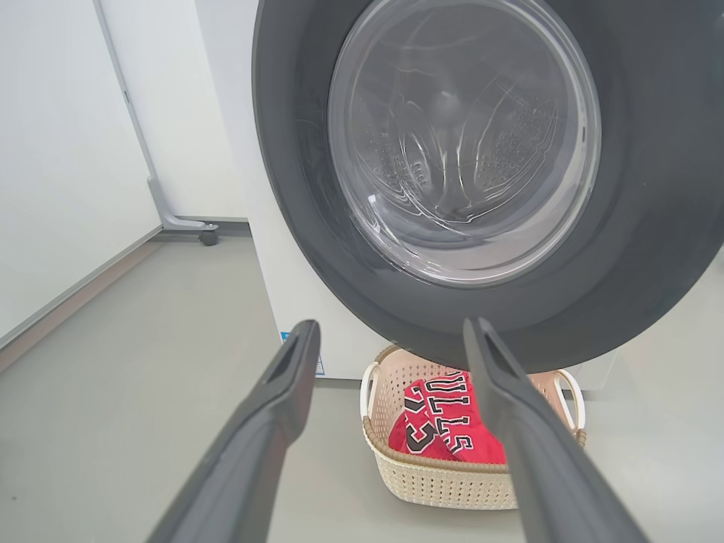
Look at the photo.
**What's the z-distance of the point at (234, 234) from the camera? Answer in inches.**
48.9 in, roughly.

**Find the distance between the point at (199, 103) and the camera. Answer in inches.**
About 41.4 in.

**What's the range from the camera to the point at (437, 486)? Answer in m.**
Roughly 0.458 m from the viewpoint.

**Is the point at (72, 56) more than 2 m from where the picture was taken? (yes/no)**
no

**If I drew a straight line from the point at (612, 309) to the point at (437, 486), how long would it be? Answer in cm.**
approx 31.5 cm

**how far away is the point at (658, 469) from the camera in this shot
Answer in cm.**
Depth: 54.9 cm.

